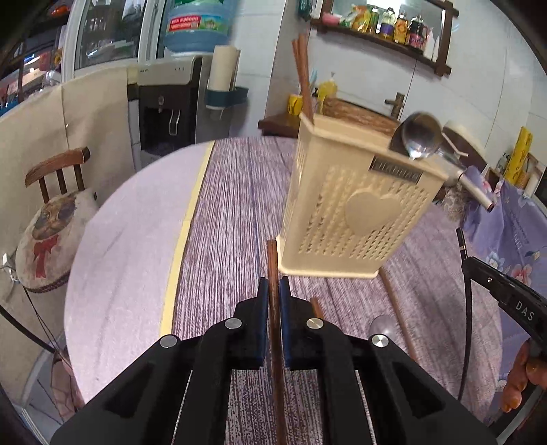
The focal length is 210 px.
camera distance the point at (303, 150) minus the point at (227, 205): -0.14 metres
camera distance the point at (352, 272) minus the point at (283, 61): -0.45 metres
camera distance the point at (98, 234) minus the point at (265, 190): -0.13 metres
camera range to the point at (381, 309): 0.21 metres
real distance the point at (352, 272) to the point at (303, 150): 0.16 metres
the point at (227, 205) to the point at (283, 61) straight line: 0.79 metres
